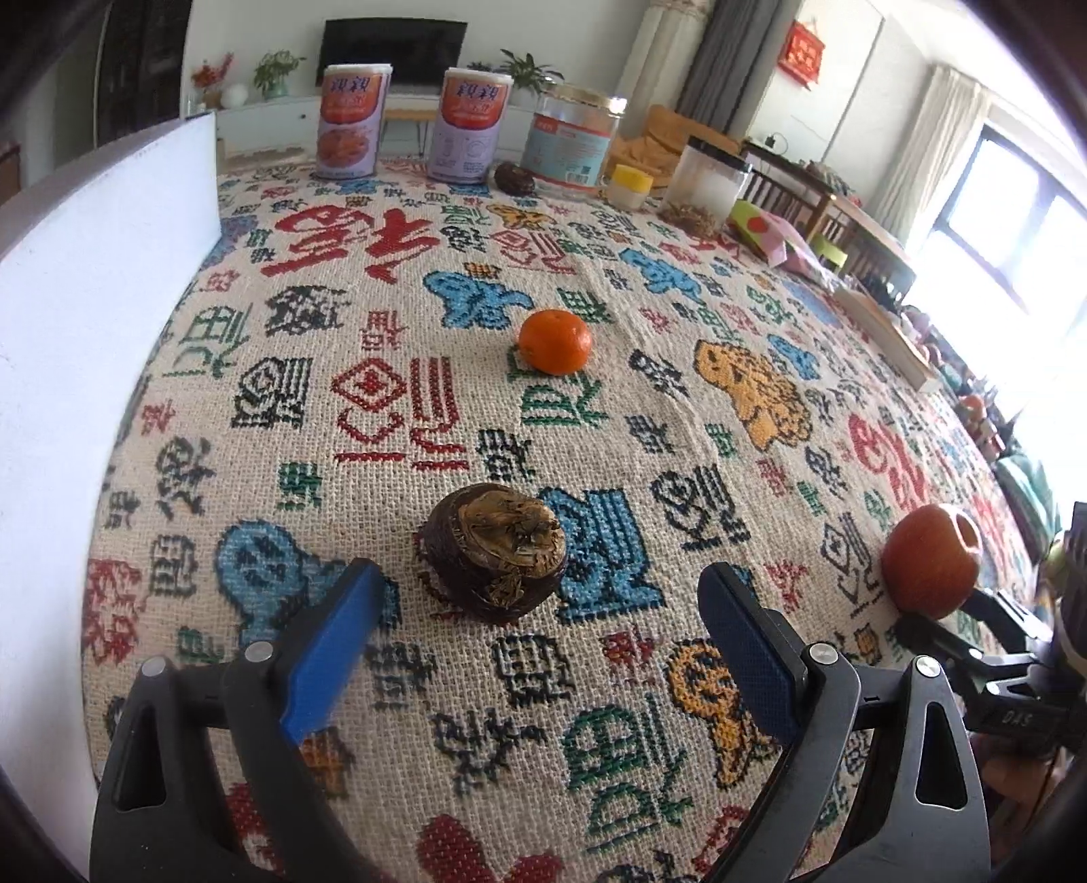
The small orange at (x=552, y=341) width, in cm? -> Approx. 3.3cm
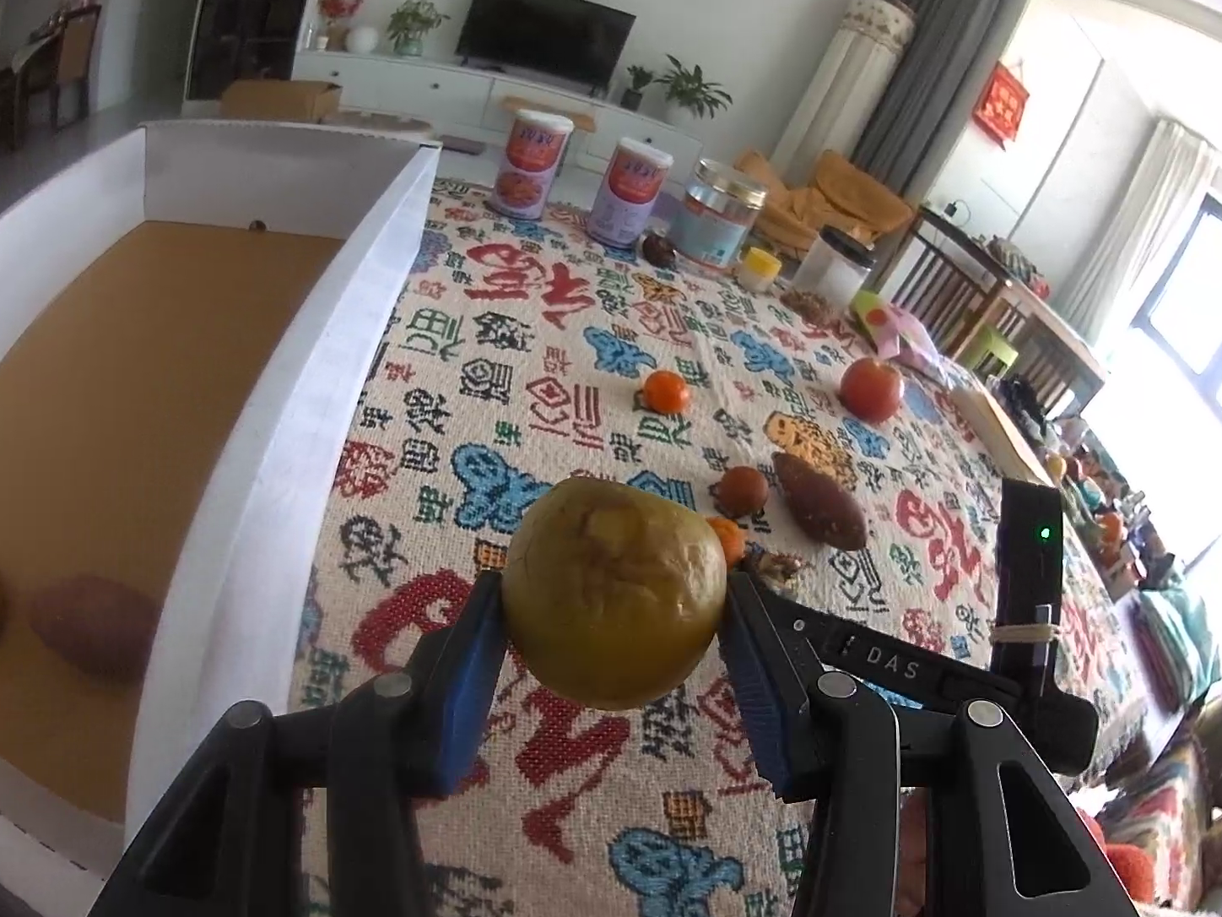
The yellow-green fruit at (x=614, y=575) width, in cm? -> Approx. 4.5cm
